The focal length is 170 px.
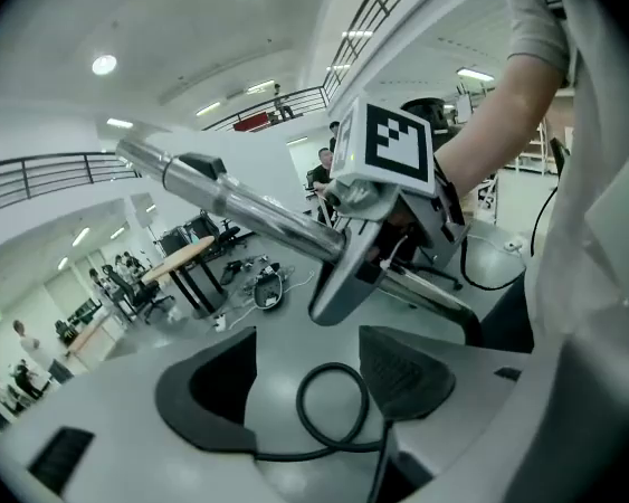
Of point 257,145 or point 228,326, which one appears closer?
point 228,326

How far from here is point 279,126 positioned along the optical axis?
16.045 ft

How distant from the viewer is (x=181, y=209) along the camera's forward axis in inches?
142.99

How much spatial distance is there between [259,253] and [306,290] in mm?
1672

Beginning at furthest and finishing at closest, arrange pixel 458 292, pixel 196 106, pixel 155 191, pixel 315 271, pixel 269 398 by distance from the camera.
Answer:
pixel 196 106 → pixel 155 191 → pixel 315 271 → pixel 458 292 → pixel 269 398

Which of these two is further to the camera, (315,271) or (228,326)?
(315,271)

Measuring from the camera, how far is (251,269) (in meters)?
2.520

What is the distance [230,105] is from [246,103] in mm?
764

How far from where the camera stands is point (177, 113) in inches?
181.05

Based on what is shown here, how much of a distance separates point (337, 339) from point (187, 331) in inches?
69.82

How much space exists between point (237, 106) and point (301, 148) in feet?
14.074

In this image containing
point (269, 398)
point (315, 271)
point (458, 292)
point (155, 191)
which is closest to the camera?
point (269, 398)

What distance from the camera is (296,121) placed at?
4965 millimetres

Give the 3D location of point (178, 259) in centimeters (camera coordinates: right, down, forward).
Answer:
(-143.4, 10.0, 148.1)

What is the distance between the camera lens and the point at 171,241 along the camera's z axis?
11.012ft

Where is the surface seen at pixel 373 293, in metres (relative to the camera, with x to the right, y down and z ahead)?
(0.499, 0.354, 1.369)

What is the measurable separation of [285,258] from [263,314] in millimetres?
1061

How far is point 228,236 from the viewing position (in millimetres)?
3558

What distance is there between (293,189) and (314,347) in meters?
3.837

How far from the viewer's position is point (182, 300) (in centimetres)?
231.6

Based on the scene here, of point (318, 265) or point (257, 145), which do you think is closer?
point (318, 265)

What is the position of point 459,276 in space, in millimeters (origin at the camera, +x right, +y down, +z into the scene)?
(1193, 215, 1148)

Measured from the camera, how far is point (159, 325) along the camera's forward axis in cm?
184.2
